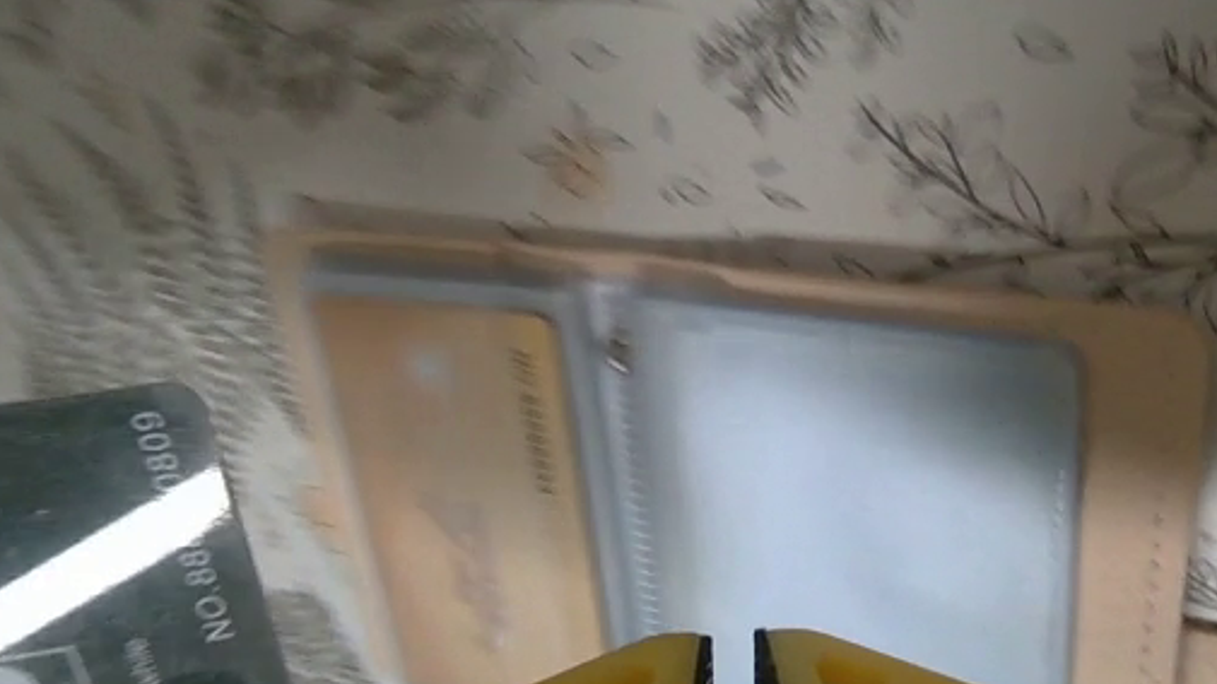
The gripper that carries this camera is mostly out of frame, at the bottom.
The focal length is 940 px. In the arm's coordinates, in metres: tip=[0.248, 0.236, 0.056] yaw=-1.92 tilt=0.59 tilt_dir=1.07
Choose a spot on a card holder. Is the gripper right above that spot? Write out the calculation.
Card holder: pixel (741, 461)
Going straight down, the gripper lands at: (897, 492)
Error right in the picture ≈ -0.023 m
Error up in the picture ≈ -0.001 m
Picture right, in the arm's axes = (cos(yaw), sin(yaw)) = (cos(-1.92), sin(-1.92)) = (-0.342, -0.940)
Picture up, in the arm's axes = (-sin(yaw), cos(yaw)) = (0.940, -0.342)
Move = error right × picture right + error up × picture up = -0.023 × (-0.342, -0.940) + (-0.001) × (0.940, -0.342) = (0.007, 0.022) m
Goal = tip + move = (0.248, 0.236) + (0.007, 0.022) = (0.255, 0.258) m
Distance to move = √(0.007² + 0.022²) = 0.023 m
Lined up (within 0.02 m)? 0.023 ≥ 0.02, so no
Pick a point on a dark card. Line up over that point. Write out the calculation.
Dark card: pixel (90, 675)
Going straight down, the gripper lands at: (897, 492)
Error right in the picture ≈ -0.057 m
Error up in the picture ≈ -0.003 m
Picture right, in the arm's axes = (cos(yaw), sin(yaw)) = (cos(-1.92), sin(-1.92)) = (-0.342, -0.940)
Picture up, in the arm's axes = (-sin(yaw), cos(yaw)) = (0.940, -0.342)
Move = error right × picture right + error up × picture up = -0.057 × (-0.342, -0.940) + (-0.003) × (0.940, -0.342) = (0.017, 0.055) m
Goal = tip + move = (0.248, 0.236) + (0.017, 0.055) = (0.265, 0.291) m
Distance to move = √(0.017² + 0.055²) = 0.058 m
Lined up to begin with (within 0.02 m)? 0.058 ≥ 0.02, so no
